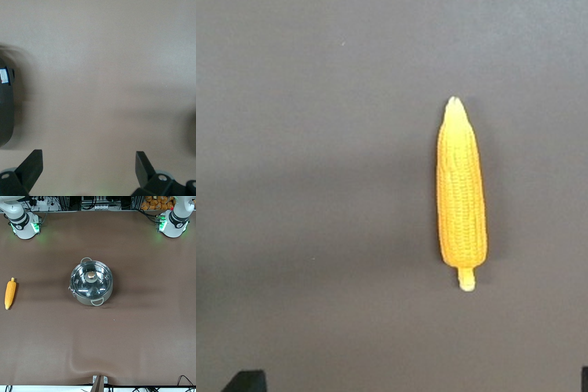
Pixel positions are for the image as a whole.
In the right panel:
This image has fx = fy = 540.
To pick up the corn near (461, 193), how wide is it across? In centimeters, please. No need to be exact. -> That'd be about 5 cm.
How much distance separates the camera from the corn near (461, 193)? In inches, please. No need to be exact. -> 22 in.
